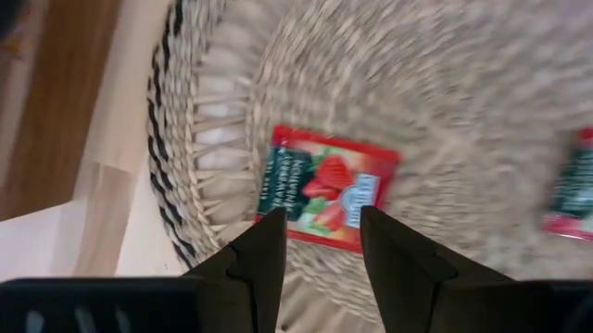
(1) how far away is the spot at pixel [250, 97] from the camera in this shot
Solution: About 179 millimeters.
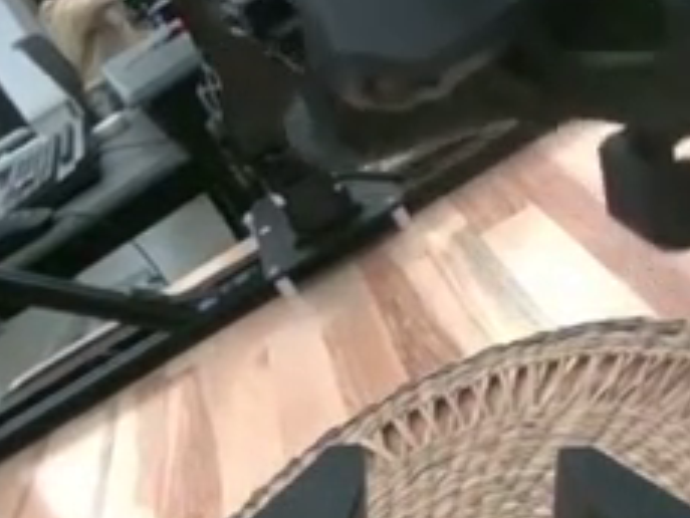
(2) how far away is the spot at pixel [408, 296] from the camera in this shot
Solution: About 663 millimeters.
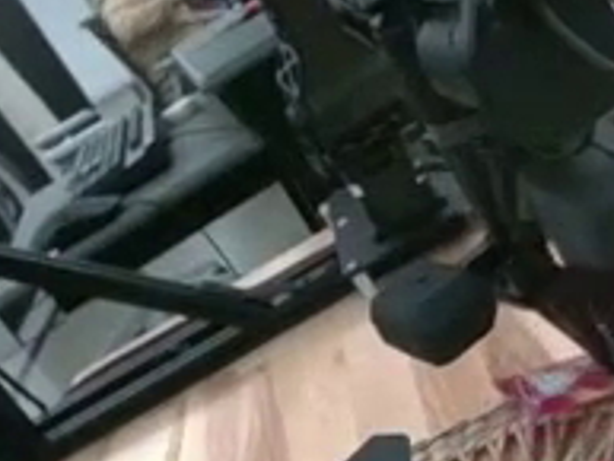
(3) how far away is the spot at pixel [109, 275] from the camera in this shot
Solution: About 802 millimeters.
